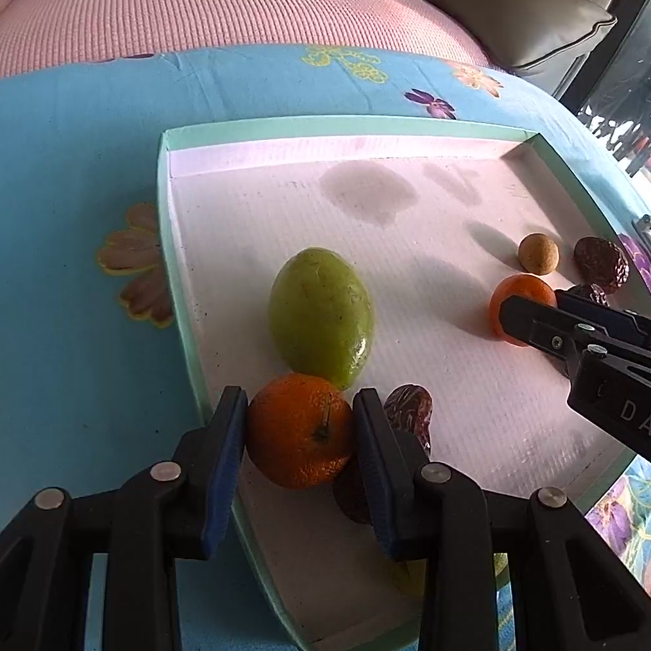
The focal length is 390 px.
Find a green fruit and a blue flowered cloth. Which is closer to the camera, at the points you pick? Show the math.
Green fruit: pixel (319, 312), depth ≈ 13.3 cm
Blue flowered cloth: pixel (1, 211), depth ≈ 16.7 cm
Depths: 13.3 < 16.7
Closer: green fruit
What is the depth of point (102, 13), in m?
0.302
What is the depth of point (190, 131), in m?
0.178
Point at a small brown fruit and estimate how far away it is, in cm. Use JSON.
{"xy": [539, 254], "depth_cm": 20.0}
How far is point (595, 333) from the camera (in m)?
0.111
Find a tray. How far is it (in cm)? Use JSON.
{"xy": [429, 208], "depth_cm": 22.3}
